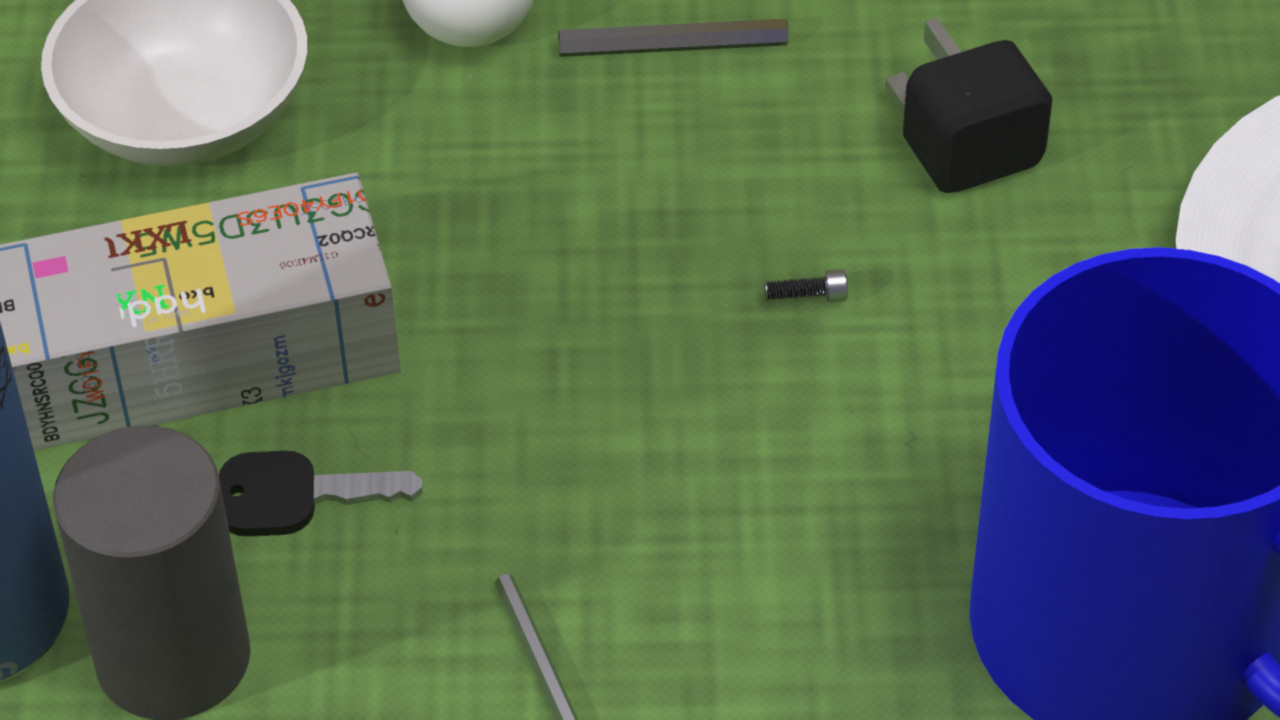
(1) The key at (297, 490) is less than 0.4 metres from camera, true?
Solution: no
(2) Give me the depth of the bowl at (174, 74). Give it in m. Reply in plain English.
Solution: Roughly 0.977 metres.
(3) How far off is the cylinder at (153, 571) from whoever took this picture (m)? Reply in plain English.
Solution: It's roughly 0.780 metres from the lens.
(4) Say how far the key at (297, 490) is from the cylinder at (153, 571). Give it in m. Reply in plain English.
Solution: Best guess: 0.098 metres.
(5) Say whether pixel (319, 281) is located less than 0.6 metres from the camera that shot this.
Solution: no
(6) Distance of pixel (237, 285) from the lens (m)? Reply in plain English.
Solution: 0.876 metres, roughly.
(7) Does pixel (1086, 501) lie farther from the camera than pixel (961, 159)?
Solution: no
